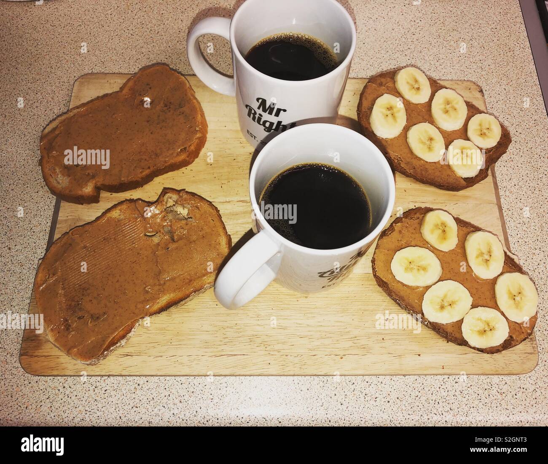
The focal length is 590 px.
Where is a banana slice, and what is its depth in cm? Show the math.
Position in the image: (447, 301)
Opposite edges: (422, 309), (469, 295)
Size in pixels = √((469 − 422)² + (309 − 295)²) = 49 px
Real size ≈ 3.1 cm
Depth = focal length × real size / size in pixels = 590 × 3.1 / 49 = 37.3 cm
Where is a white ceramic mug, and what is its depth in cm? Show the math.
Position in the image: (285, 252)
Opposite edges: (233, 308), (361, 135)
Size in pixels = √((361 − 233)² + (308 − 135)²) = 215 px
Real size ≈ 11.9 cm
Depth = focal length × real size / size in pixels = 590 × 11.9 / 215 = 32.7 cm
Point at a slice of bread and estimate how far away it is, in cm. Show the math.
Position in the image: (127, 270)
Opposite edges: (45, 325), (218, 211)
Size in pixels = √((218 − 45)² + (325 − 211)²) = 207 px
Real size ≈ 13.0 cm
Depth = focal length × real size / size in pixels = 590 × 13.0 / 207 = 37.1 cm
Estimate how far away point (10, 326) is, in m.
0.386
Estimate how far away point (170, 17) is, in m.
0.479
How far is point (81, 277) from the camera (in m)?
0.370
